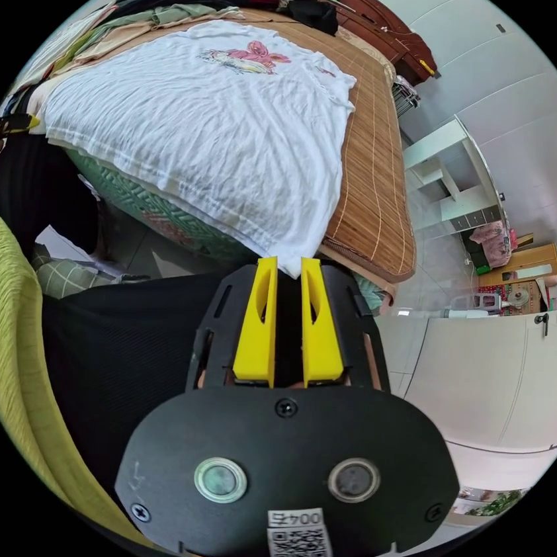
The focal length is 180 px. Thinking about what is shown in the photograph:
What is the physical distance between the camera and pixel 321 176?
188 mm

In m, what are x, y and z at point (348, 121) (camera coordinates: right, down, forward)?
(0.157, -0.361, 0.309)

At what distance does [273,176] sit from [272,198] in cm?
2.5

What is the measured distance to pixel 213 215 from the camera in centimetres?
19.0

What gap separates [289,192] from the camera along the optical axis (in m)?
0.183

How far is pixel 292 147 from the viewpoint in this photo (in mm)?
182

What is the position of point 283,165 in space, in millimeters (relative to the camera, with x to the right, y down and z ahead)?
(4, -122, 176)

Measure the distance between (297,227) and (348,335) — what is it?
0.146 metres

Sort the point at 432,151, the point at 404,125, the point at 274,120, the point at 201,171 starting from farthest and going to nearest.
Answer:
the point at 404,125, the point at 432,151, the point at 274,120, the point at 201,171

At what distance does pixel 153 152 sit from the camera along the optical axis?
0.144 meters

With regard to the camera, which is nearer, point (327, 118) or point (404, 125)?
point (327, 118)

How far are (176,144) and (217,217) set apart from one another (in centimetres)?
9.6

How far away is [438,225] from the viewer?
1634 mm

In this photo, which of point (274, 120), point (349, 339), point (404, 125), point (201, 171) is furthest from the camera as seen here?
point (404, 125)

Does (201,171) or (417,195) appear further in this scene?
(417,195)

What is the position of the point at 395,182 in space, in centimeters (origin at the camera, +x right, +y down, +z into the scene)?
(26.3, -21.4, 32.7)

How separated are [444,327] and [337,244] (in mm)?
1674

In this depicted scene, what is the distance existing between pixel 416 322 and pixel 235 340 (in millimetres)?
1676

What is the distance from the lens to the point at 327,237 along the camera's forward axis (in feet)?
0.690

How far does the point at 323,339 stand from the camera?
71 millimetres

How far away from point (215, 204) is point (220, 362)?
16.7 centimetres

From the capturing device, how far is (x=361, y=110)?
34.9cm

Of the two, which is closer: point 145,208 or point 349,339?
point 349,339
